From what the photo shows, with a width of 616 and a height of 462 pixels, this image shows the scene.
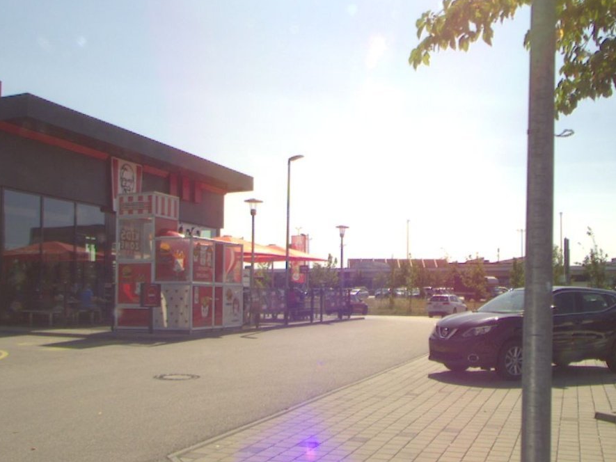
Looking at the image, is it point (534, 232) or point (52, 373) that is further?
point (52, 373)

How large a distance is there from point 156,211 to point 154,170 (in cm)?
980

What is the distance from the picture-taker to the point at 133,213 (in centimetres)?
1932

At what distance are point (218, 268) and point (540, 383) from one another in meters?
10.8

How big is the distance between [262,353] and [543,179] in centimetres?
1300

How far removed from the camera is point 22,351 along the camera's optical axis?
1463 centimetres

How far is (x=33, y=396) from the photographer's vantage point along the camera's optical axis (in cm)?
902

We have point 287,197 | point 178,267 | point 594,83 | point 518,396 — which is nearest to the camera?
point 594,83

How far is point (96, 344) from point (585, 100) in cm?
1414

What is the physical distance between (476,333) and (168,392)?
16.9ft

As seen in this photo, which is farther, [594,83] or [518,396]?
[518,396]

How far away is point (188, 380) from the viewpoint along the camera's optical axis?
10803 millimetres

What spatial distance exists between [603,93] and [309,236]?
2200 inches

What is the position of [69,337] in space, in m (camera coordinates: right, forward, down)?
(-6.27, 18.05, 2.70)

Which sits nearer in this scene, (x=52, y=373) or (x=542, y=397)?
(x=542, y=397)

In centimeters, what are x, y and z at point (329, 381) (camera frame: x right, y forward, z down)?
(36, 1123, 241)

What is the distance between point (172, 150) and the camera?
27324mm

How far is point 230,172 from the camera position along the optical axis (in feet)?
104

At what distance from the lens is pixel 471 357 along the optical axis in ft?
37.3

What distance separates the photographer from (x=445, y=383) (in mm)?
11307

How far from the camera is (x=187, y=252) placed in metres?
19.1

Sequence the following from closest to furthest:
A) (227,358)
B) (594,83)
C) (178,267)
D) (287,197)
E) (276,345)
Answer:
1. (594,83)
2. (227,358)
3. (276,345)
4. (178,267)
5. (287,197)

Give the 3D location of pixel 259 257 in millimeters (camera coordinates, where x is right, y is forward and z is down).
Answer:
(-1974, 28250, 1066)
